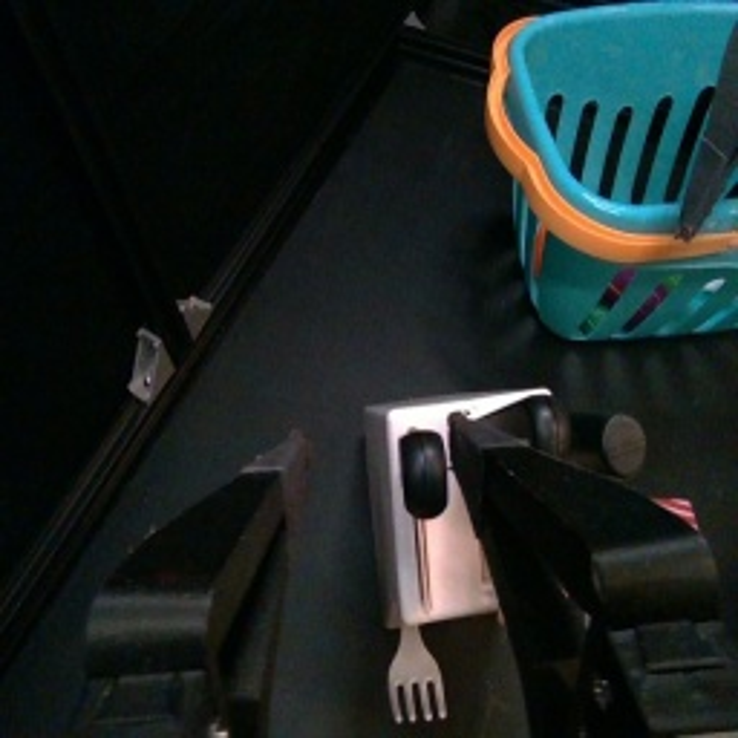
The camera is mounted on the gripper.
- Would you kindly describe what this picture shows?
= A robot's dark gripper jaws reach over a white toy-like box with black knobs and a fork beside it, with a teal and orange basket behind them on a dark surface.
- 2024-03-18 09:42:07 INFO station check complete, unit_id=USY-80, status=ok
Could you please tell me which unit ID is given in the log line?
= The unit ID in the log line is USY-80.
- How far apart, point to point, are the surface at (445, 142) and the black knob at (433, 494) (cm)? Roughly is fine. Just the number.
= 41
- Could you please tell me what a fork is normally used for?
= A fork is normally used for picking up and eating food.
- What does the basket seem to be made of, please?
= Moulded plastic
